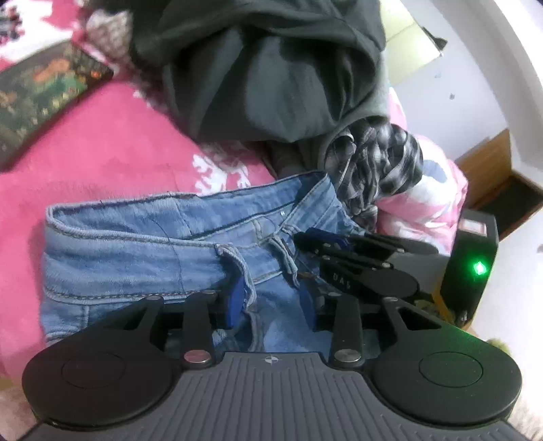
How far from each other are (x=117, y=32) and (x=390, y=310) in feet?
0.995

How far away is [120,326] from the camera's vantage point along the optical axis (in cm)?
7.2

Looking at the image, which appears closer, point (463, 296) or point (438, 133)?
point (463, 296)

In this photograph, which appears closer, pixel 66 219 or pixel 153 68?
pixel 66 219

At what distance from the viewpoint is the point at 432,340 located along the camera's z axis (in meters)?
0.061

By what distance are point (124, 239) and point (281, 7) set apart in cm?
22.3

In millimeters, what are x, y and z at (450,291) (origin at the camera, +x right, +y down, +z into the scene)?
(118, 45, 134)

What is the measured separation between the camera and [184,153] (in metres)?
0.198

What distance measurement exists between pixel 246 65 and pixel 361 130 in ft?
0.553

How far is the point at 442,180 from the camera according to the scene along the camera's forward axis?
578 mm

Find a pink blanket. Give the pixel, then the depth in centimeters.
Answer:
(101, 142), 13.9 centimeters

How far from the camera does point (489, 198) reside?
2178mm

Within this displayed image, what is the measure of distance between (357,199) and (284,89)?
0.750 ft

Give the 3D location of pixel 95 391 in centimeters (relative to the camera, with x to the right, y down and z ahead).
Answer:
(-4.2, 4.0, 3.9)

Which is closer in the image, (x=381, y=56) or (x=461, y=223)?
(x=461, y=223)

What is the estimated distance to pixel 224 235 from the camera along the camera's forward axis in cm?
18.5

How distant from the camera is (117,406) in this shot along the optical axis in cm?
3.7

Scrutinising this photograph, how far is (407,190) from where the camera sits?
50.3cm
